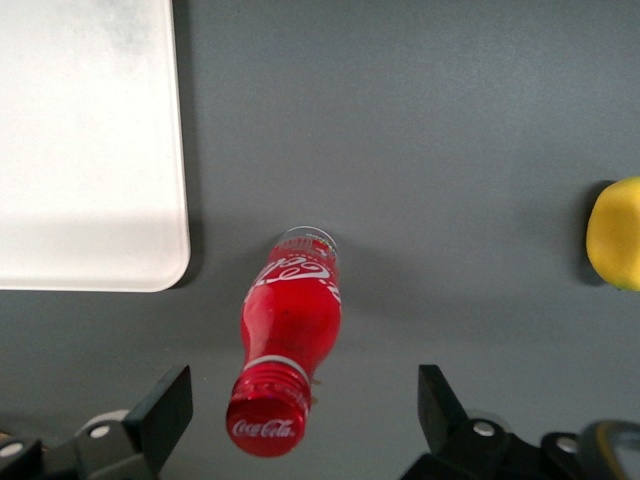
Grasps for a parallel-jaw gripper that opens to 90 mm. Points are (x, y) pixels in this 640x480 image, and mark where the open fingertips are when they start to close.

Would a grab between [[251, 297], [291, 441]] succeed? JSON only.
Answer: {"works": true}

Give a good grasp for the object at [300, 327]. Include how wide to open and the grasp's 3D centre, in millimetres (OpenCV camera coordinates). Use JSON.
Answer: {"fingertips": [[216, 343], [342, 366]], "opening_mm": 51, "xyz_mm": [-18, 46, 153]}

